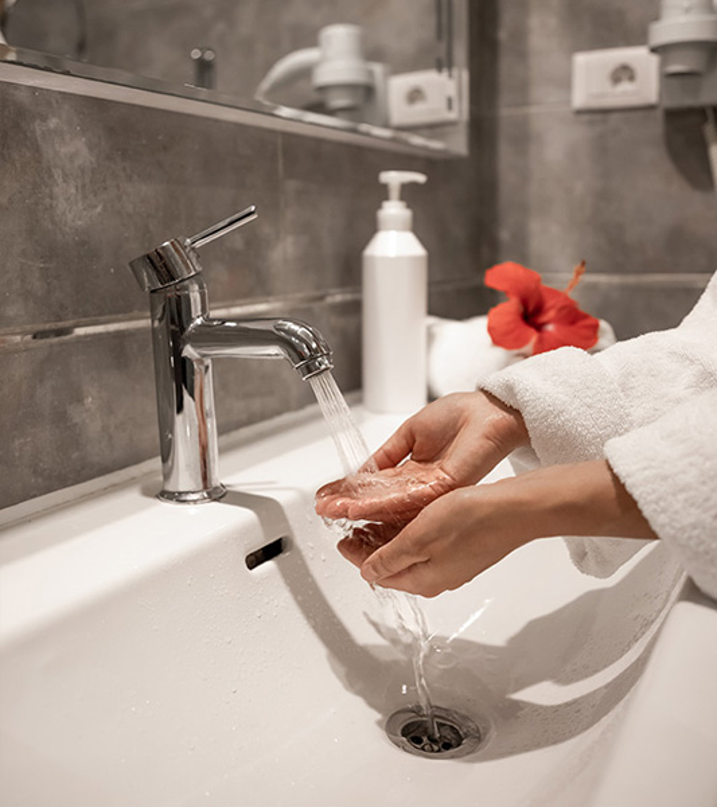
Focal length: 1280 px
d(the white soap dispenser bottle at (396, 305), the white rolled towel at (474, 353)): 9 centimetres.
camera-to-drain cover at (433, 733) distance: 86 centimetres.
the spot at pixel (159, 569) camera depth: 81 centimetres.
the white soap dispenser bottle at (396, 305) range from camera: 113 centimetres.
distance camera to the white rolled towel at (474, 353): 116 centimetres.
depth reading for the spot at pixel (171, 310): 88 centimetres.
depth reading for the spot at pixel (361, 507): 83 centimetres.
